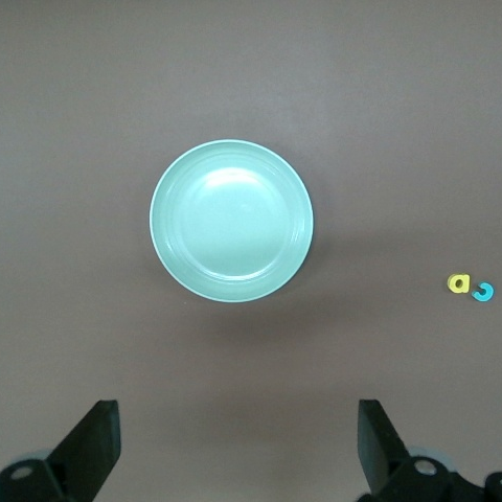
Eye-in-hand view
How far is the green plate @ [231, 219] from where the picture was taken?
About 20.0 inches.
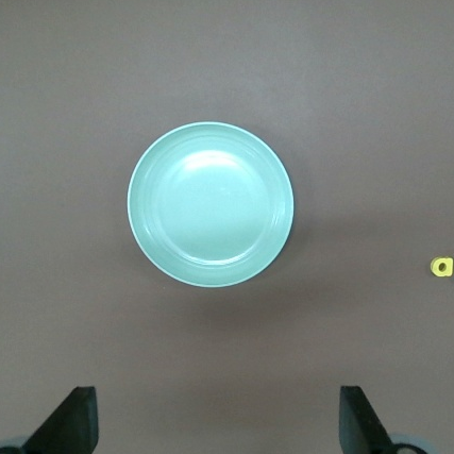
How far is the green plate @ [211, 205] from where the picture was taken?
About 20.0 inches.
